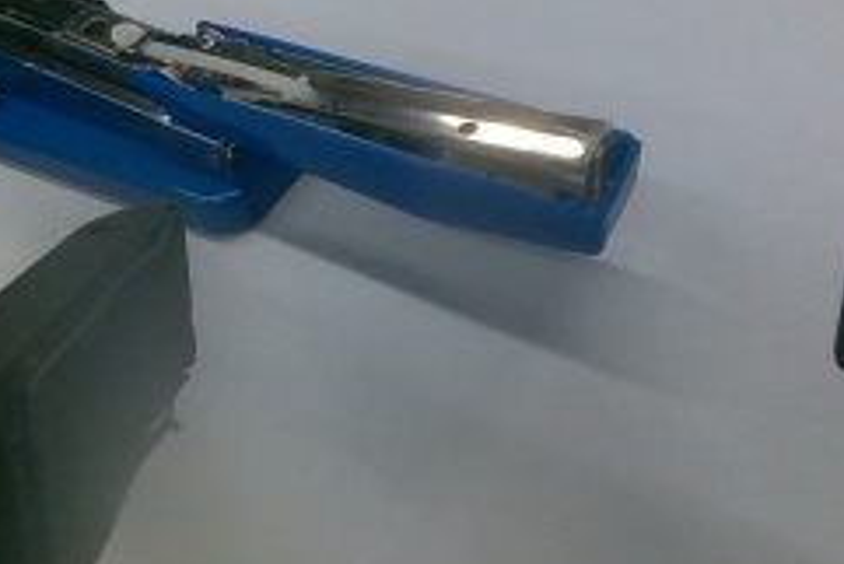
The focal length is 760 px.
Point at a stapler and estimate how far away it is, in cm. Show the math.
Pixel: (152, 113)
Edges: (213, 234), (267, 38)
Span in pixels = √((267 - 213)² + (234 - 38)²) = 203 px
Real span ≈ 4.8 cm
Depth = focal length · real span / span in pixels = 760 · 4.8 / 203 = 18.0 cm
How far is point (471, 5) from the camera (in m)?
0.247
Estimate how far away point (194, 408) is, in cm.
15.2
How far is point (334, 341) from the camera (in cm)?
16.1
